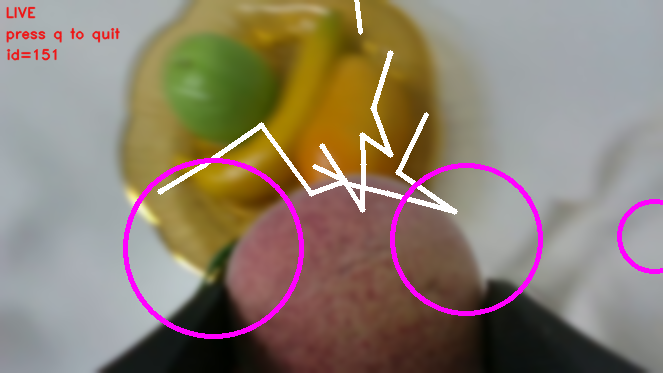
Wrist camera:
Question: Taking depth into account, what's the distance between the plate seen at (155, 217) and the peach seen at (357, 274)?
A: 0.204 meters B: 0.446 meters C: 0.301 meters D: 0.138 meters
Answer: C

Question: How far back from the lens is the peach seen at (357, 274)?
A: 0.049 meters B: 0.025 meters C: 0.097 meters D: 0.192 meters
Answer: C

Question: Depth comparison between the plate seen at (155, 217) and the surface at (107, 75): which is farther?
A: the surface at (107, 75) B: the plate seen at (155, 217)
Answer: A

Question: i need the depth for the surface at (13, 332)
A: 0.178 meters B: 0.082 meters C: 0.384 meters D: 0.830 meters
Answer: C

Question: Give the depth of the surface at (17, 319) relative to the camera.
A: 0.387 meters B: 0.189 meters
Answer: A

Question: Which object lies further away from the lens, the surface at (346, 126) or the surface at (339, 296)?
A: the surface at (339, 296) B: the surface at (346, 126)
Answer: B

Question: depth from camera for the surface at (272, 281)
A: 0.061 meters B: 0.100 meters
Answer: B

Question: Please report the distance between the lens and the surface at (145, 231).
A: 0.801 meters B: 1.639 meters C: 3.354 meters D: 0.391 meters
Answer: D

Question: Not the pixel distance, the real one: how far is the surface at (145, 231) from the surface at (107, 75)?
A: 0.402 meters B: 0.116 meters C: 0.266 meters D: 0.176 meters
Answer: D

